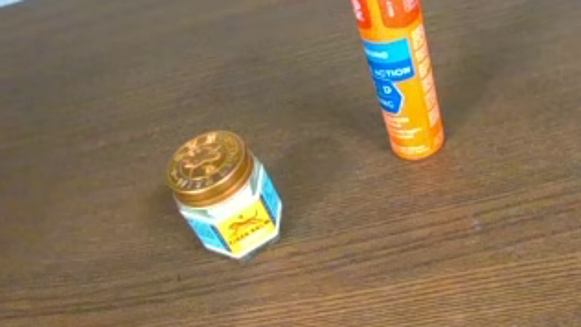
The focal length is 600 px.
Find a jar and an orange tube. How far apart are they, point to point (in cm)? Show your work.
Jar: pixel (221, 193), depth ≈ 26.3 cm
Orange tube: pixel (387, 41), depth ≈ 25.5 cm
Offset across the image ≈ 9.7 cm
Depth offset = 26.3 − 25.5 = 0.8 cm
Distance = √(offset across the image² + depth offset²) = √(9.7² + 0.8²) = 9.7 cm
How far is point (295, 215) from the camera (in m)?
0.30
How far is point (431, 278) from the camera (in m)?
0.26
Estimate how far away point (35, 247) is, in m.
0.34
